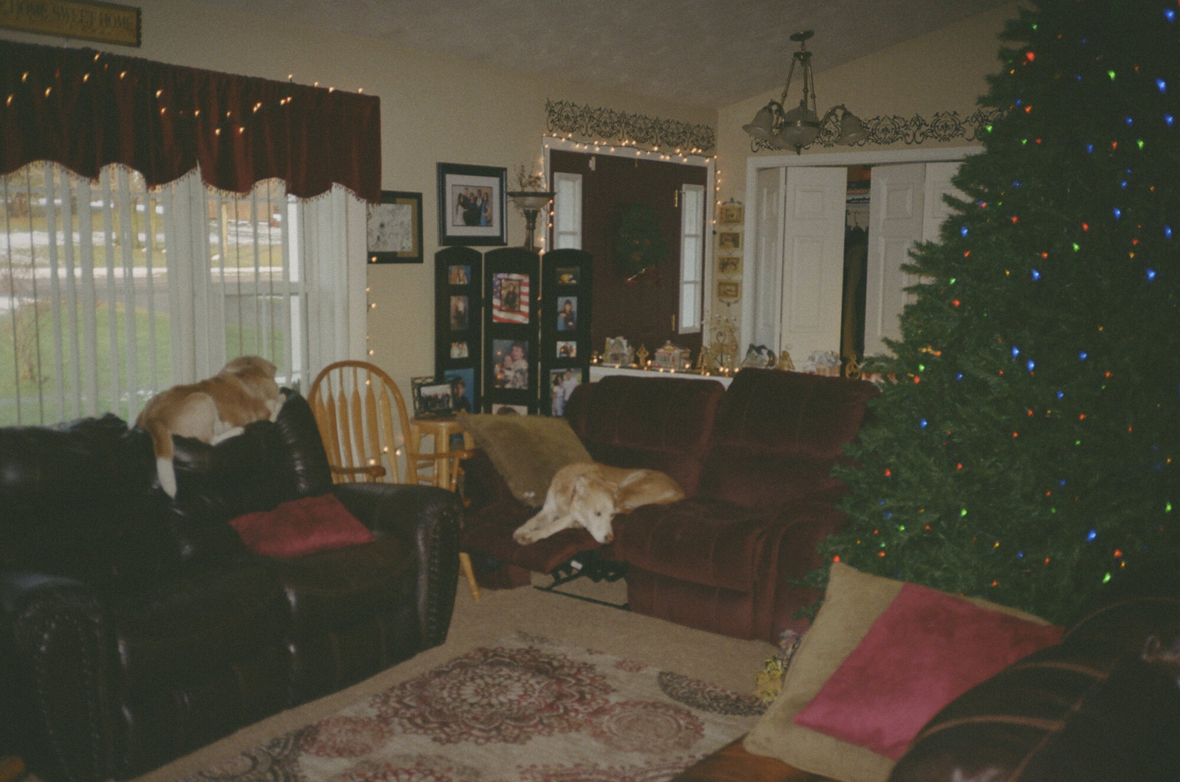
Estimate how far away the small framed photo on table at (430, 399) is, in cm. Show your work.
Edge pixels: (412, 397), (453, 397)
True size: about 22.5 cm
Apparent size = 453 - 412 = 41 px
Focal length: about 920 px
Distance = focal length * true size / apparent size = 920 * 22.5 / 41 = 504.9 cm
